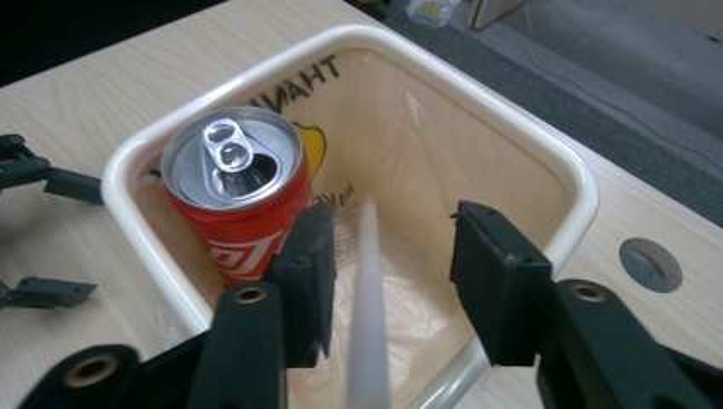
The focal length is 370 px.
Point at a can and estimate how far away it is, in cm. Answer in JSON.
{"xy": [234, 162], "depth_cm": 14.5}
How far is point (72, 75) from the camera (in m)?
0.384
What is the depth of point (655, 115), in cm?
138.2
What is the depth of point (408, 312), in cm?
26.3
